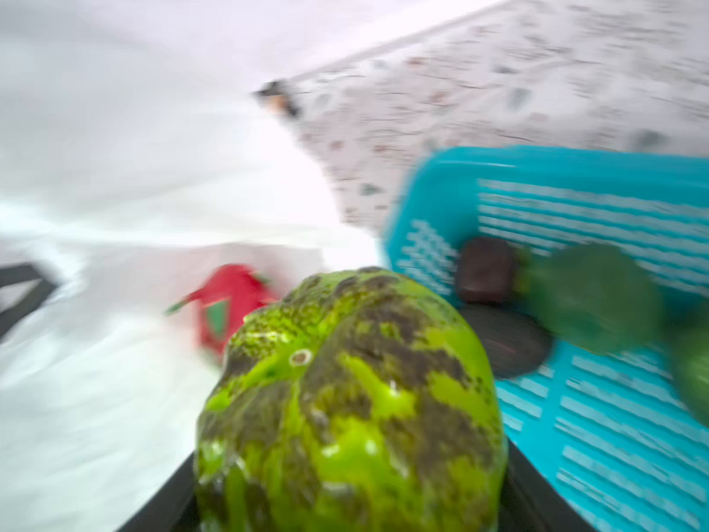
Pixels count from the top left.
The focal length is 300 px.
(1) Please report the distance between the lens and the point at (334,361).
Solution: about 6.1cm
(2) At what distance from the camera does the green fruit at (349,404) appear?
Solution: about 5.5cm
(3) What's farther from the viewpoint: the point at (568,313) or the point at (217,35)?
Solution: the point at (217,35)
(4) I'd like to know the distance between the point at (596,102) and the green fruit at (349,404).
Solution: about 36.6cm
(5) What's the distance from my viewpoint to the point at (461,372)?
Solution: about 6.3cm
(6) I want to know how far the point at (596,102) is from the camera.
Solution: about 28.1cm
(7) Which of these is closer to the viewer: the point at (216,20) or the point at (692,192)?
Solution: the point at (692,192)
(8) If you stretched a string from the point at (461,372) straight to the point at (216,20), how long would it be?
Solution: about 65.3cm
